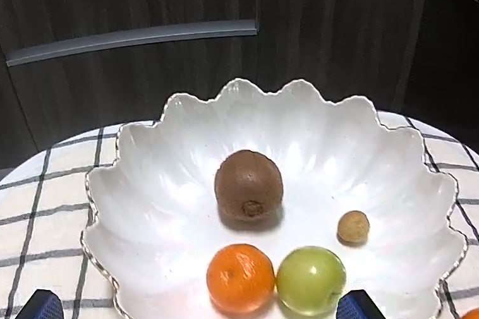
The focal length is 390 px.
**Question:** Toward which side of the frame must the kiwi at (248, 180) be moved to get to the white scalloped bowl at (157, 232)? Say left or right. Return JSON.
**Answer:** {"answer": "left"}

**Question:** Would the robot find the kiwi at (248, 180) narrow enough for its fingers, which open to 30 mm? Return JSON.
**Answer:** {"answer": false}

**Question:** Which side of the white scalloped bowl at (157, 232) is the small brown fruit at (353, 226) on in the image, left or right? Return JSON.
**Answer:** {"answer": "right"}

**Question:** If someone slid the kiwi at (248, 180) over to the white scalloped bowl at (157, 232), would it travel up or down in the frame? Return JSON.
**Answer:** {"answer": "down"}

